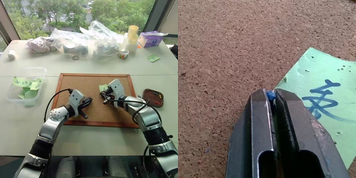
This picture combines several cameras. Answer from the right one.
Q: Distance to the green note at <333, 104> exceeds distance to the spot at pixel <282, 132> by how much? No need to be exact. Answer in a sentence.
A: The green note at <333, 104> is 0.03 meters farther back.
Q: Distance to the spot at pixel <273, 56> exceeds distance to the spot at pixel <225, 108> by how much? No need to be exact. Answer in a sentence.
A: The spot at pixel <273, 56> is 0.02 meters farther back.
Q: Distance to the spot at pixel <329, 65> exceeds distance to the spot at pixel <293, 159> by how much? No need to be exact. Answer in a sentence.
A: The spot at pixel <329, 65> is 0.06 meters farther back.
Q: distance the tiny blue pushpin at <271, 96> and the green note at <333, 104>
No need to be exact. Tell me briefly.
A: Around 0.04 meters.
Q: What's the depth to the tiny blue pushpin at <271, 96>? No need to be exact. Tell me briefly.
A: Close to 0.10 meters.
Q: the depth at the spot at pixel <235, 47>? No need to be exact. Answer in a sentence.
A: It's about 0.13 meters away.
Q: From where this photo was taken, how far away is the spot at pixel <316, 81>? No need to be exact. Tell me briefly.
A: 0.11 meters.
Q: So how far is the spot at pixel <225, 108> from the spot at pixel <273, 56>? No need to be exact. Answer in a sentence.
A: My estimate is 0.05 meters.
